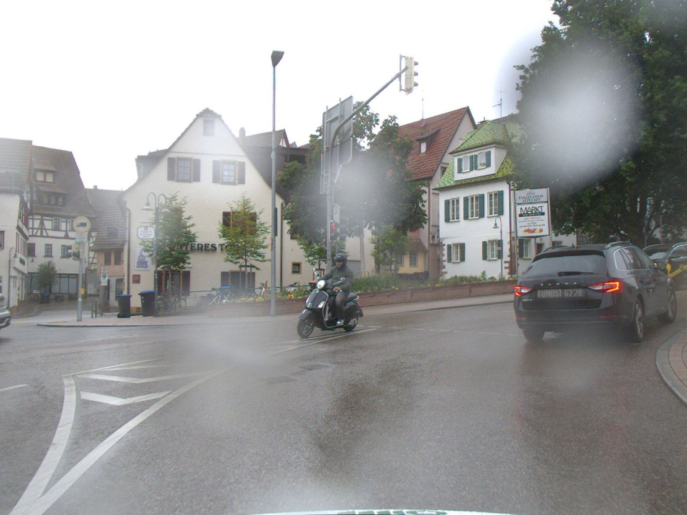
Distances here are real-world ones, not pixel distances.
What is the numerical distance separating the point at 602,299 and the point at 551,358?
1121mm

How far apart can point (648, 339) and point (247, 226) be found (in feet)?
95.1

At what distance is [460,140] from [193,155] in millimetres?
31686

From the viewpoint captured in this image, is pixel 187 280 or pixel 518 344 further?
pixel 187 280

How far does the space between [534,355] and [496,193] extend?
4117 centimetres

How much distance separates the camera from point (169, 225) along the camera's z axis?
118ft

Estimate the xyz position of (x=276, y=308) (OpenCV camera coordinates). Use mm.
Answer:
(-2185, 1577, 22548)

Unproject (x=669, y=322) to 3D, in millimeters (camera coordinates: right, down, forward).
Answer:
(5770, 1105, 12193)

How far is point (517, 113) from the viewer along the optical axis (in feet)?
115

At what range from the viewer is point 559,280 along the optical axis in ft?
32.5

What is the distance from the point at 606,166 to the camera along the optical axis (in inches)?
1178

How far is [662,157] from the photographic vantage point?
28912mm

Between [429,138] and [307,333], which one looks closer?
[307,333]

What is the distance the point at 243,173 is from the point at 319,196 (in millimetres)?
15179

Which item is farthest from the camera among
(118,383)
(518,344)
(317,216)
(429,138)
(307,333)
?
(429,138)

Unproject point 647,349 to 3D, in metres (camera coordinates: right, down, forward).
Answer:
(4.27, 1.23, 9.67)

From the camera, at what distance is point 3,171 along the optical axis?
186ft

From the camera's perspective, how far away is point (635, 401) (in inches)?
267

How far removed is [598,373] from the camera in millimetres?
8133

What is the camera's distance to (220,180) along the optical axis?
132 feet

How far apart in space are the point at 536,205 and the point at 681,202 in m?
8.08

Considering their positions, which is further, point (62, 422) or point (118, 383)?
point (118, 383)

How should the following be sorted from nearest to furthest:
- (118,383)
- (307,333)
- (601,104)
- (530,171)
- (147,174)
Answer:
(118,383), (307,333), (601,104), (530,171), (147,174)
